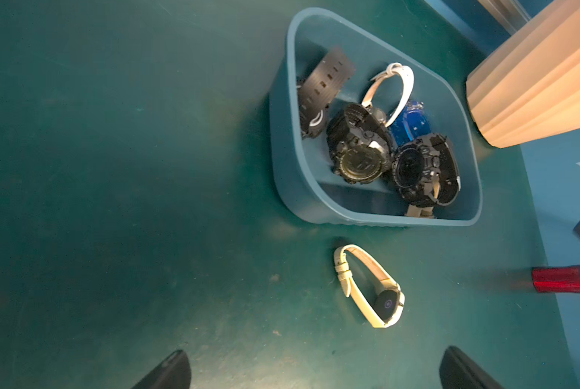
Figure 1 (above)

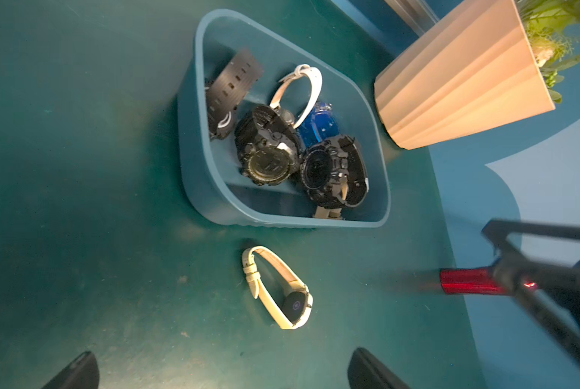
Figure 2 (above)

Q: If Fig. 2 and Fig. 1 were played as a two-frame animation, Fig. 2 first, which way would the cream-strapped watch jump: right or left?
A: Right
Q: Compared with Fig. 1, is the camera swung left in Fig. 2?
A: No
